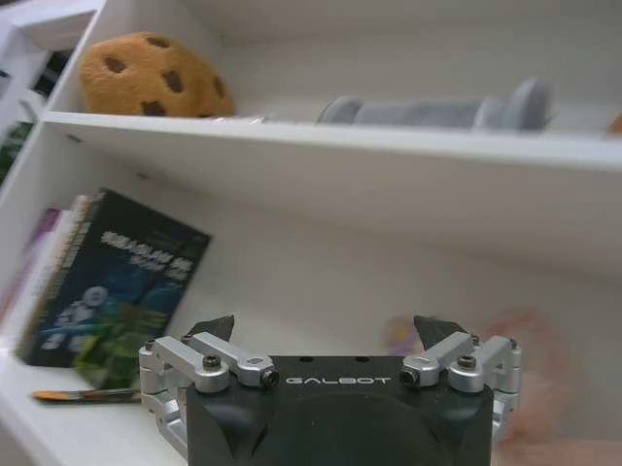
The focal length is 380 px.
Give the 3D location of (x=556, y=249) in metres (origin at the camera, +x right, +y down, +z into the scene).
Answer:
(0.217, 0.012, 0.326)

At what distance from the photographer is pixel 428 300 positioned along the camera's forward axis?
44.2 cm

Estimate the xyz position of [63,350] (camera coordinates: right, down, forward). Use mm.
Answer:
(-340, 162, 532)

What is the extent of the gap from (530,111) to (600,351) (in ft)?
0.808

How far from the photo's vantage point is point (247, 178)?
47.9 cm

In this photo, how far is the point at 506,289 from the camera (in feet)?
1.324

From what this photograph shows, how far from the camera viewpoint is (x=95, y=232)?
53.8 centimetres

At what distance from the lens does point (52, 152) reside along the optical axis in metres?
0.619

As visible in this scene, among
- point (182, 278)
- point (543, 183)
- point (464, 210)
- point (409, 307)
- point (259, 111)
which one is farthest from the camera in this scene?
point (259, 111)

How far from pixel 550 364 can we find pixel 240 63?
0.763m

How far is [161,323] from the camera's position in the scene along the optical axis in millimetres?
633

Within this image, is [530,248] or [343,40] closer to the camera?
[530,248]

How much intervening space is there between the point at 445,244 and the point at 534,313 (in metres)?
0.111

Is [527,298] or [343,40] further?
[343,40]

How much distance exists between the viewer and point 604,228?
0.844ft

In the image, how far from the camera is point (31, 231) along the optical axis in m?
0.617

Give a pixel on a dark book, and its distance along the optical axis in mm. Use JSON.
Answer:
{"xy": [121, 282], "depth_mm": 574}

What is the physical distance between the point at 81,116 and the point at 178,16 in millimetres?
334
